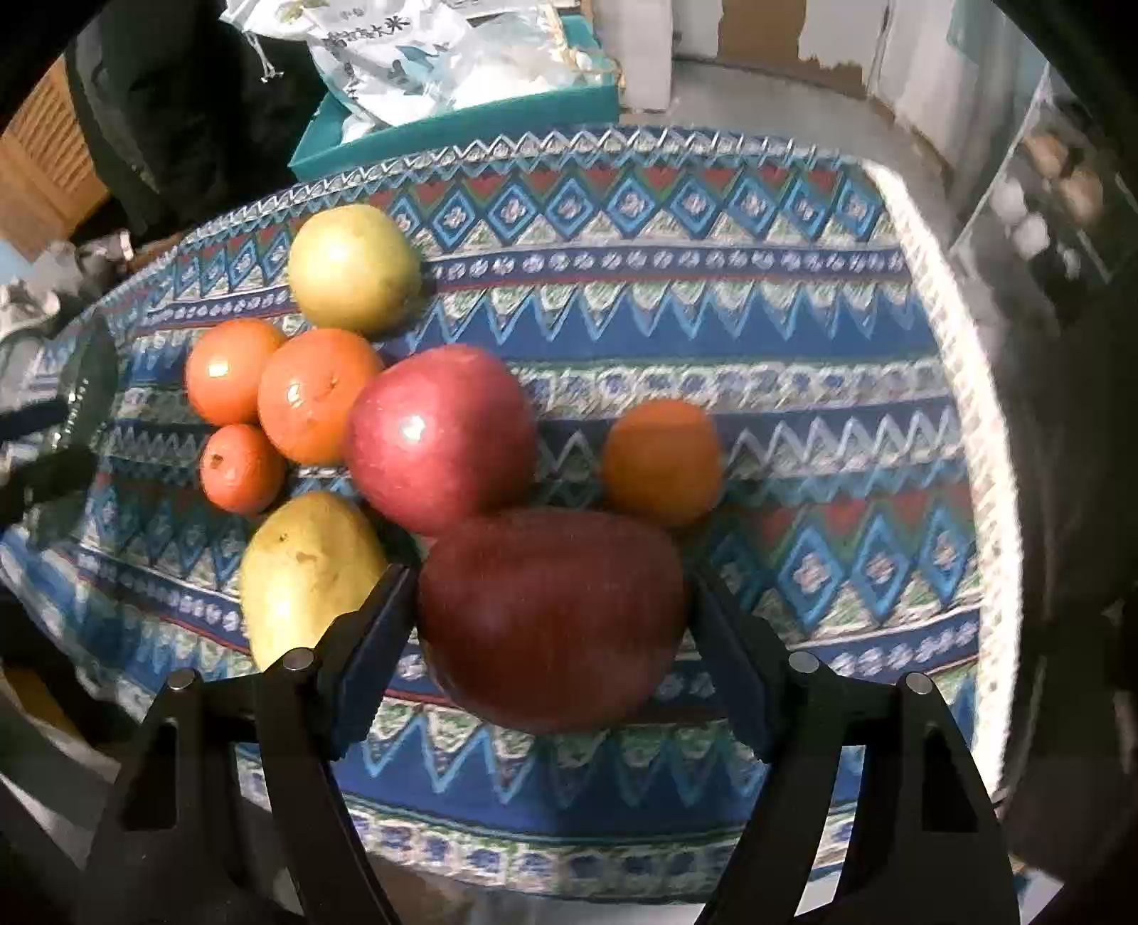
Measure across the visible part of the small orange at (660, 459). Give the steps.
Real size ≈ 4.4 cm
Edge pixels: (606, 440), (722, 481)
Size in the image = √((722 - 606)² + (481 - 440)²) = 123 px
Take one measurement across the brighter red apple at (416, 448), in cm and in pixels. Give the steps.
Real size ≈ 6.7 cm
Edge pixels: (351, 475), (529, 402)
Size in the image = √((529 - 351)² + (475 - 402)²) = 192 px
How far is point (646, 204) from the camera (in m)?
0.22
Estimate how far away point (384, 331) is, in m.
0.21
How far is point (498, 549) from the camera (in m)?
0.10
